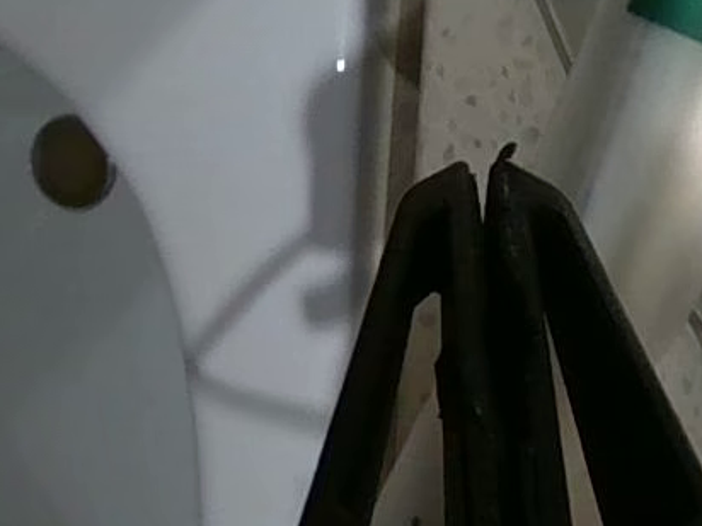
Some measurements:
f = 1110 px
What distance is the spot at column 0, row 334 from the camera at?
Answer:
Close to 1077 millimeters.
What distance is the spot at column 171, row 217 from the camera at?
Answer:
Close to 506 millimeters.
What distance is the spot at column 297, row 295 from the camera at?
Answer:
Close to 497 millimeters.
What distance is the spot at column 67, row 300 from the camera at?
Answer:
Close to 1050 millimeters.
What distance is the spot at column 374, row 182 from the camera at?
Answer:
Close to 478 millimeters.
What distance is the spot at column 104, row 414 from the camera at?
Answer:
Close to 1009 millimeters.
